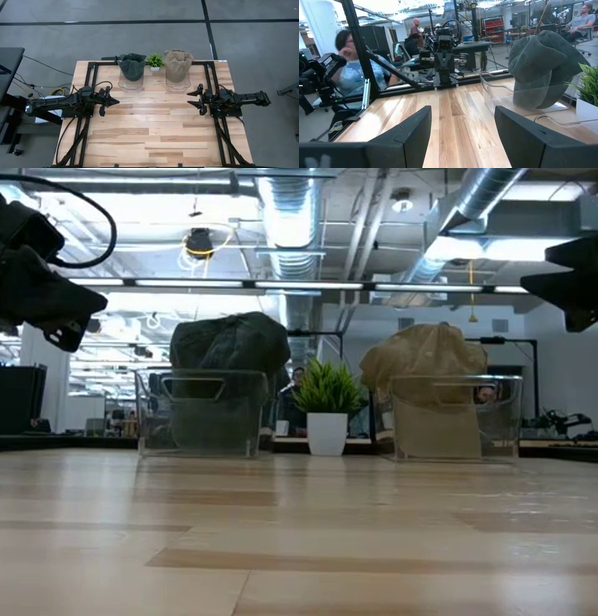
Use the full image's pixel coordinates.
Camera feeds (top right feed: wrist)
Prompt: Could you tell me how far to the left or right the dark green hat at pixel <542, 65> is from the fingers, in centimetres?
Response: 22.2 centimeters to the right

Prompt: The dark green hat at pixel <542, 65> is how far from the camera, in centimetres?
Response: 38.0 centimeters

